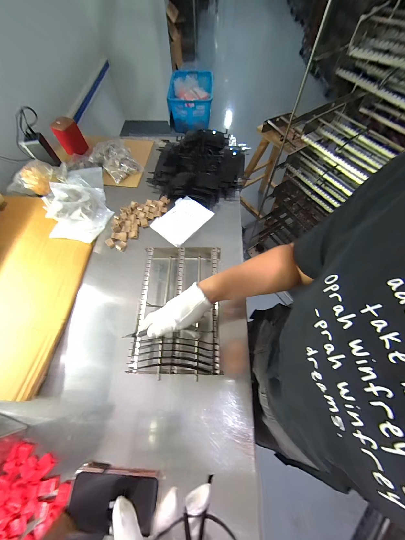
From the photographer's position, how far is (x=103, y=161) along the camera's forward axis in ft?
2.458

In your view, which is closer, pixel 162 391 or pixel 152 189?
pixel 162 391

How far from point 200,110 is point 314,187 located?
2.052 meters

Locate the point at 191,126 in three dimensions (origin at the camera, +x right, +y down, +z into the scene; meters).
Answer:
(-0.126, -1.667, 2.233)

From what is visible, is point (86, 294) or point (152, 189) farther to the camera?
point (152, 189)

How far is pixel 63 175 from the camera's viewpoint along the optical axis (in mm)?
668

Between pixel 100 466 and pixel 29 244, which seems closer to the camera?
pixel 100 466

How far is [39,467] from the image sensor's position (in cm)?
37.7

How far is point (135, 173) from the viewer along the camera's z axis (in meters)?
0.738

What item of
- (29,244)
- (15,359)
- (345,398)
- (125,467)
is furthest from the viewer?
(29,244)

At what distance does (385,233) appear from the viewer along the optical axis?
189 millimetres

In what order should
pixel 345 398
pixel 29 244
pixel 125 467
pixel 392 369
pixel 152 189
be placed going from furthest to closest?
pixel 152 189
pixel 29 244
pixel 125 467
pixel 345 398
pixel 392 369

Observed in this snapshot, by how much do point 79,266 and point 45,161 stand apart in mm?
442

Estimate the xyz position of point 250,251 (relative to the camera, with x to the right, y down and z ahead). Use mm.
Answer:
(354, -140, 1428)

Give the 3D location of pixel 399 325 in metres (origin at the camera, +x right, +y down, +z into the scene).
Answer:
(0.163, 0.046, 0.159)

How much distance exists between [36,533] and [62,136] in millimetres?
1061

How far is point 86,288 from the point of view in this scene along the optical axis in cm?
54.5

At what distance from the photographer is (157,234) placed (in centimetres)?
63.1

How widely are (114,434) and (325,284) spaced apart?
0.496m

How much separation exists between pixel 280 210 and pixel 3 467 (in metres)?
1.358

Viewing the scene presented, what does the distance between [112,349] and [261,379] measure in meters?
0.359

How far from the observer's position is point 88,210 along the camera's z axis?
0.622 m

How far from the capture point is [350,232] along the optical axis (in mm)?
236
